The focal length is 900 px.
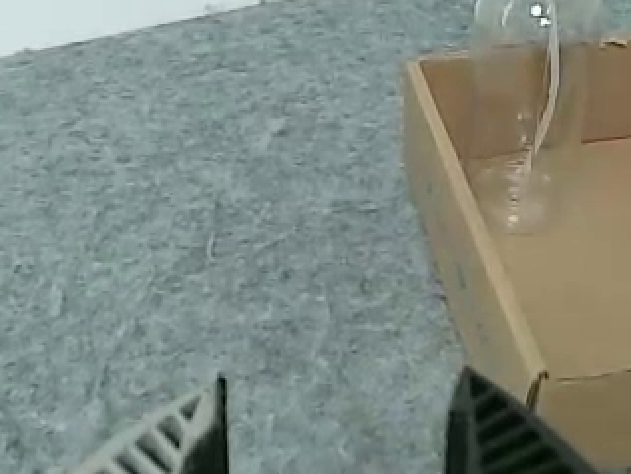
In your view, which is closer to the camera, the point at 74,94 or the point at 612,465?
the point at 612,465

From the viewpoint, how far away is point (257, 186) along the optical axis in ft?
1.354

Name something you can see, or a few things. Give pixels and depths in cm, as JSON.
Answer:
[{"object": "grey carpet", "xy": [86, 230], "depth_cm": 40.1}]

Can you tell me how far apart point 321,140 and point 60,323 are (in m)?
0.151

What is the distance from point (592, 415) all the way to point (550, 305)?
8.8 centimetres

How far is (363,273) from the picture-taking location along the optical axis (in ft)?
1.209

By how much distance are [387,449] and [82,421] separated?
112 millimetres

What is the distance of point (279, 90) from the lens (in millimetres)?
466

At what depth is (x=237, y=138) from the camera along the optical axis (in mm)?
440

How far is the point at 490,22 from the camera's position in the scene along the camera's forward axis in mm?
334

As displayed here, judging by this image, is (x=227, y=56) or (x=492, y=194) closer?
(x=492, y=194)

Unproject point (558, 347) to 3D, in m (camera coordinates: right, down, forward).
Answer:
(0.090, 0.041, 0.330)

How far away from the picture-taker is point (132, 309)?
1.197 ft

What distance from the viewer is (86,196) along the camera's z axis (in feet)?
1.373

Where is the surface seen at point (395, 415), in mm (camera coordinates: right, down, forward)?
(29, 64, 319)

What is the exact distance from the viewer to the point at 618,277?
1.153 feet

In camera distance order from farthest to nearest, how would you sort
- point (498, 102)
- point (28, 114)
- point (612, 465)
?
1. point (28, 114)
2. point (498, 102)
3. point (612, 465)

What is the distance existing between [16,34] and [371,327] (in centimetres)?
30.9
